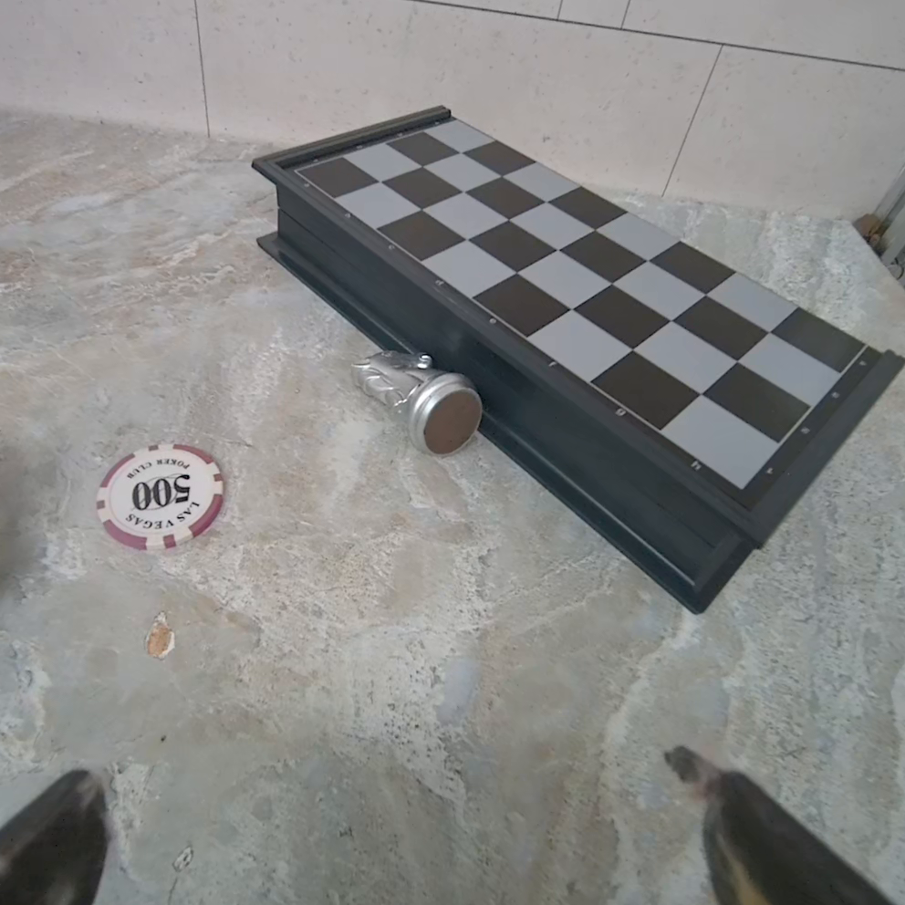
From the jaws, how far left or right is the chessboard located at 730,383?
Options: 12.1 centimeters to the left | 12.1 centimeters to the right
12.1 centimeters to the right
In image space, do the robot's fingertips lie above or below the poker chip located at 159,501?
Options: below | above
below
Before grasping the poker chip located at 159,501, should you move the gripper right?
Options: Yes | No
No
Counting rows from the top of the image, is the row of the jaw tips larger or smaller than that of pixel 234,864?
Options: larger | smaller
smaller
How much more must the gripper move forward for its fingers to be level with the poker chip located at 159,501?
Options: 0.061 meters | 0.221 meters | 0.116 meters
0.116 meters
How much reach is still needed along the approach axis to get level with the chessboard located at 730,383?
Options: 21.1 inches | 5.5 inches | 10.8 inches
5.5 inches
